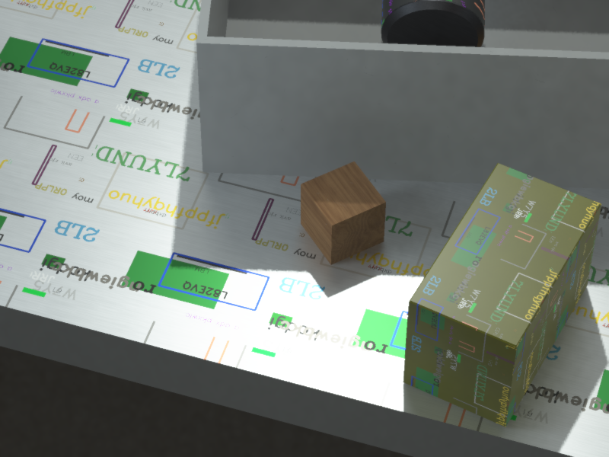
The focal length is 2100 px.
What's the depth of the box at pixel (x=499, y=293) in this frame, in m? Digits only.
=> 1.21
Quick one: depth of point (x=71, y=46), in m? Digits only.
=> 1.45
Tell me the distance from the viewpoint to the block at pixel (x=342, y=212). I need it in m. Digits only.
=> 1.31
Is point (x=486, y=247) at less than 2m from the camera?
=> Yes.
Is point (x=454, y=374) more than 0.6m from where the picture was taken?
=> Yes.
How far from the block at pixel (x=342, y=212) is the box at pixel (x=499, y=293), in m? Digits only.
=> 0.14
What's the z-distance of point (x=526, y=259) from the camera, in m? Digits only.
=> 1.23
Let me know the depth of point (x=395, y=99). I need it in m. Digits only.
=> 1.32
